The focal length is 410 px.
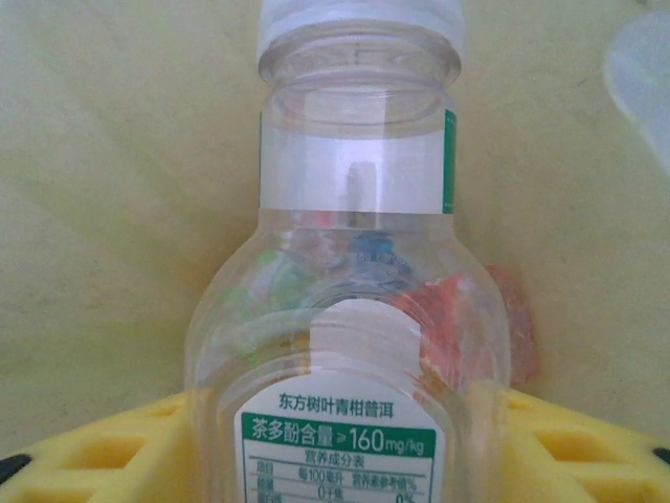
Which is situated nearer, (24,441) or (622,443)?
(622,443)

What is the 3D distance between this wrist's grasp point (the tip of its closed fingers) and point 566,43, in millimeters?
118

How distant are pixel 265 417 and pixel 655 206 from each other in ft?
0.377

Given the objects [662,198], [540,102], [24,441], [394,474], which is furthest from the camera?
[24,441]

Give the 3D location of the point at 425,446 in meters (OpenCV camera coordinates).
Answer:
(0.015, 0.030, 0.062)

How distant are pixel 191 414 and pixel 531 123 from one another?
0.133 meters

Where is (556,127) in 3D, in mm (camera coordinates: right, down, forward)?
(72, -40, 129)

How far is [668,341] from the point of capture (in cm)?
11.5

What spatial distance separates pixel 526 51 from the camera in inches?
4.91

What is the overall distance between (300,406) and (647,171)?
0.110 m

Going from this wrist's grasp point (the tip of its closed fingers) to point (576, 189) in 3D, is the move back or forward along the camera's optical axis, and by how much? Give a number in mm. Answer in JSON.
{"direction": "forward", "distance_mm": 41}

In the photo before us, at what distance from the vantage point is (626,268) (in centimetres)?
12.4

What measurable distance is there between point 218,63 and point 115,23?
1.36 inches

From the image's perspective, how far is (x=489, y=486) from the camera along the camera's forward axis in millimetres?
71

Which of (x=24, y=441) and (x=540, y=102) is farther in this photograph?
(x=24, y=441)

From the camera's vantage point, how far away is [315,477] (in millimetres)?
64

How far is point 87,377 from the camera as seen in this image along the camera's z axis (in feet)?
0.648

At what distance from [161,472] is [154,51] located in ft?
0.447

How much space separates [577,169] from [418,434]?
0.109 meters

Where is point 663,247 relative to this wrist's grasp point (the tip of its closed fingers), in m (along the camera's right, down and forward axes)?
(0.089, -0.036, 0.018)

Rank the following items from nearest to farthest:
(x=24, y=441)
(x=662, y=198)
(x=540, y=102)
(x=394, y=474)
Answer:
1. (x=394, y=474)
2. (x=662, y=198)
3. (x=540, y=102)
4. (x=24, y=441)

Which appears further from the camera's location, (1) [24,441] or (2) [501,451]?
(1) [24,441]

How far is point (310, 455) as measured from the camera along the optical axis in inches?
2.52

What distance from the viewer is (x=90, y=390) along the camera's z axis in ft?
0.655

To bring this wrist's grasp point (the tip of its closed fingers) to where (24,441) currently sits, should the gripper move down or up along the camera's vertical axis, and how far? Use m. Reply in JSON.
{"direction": "down", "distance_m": 0.049}

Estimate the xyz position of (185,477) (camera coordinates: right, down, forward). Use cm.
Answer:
(-2.5, 3.8, 7.0)

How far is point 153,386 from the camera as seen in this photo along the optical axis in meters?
0.218
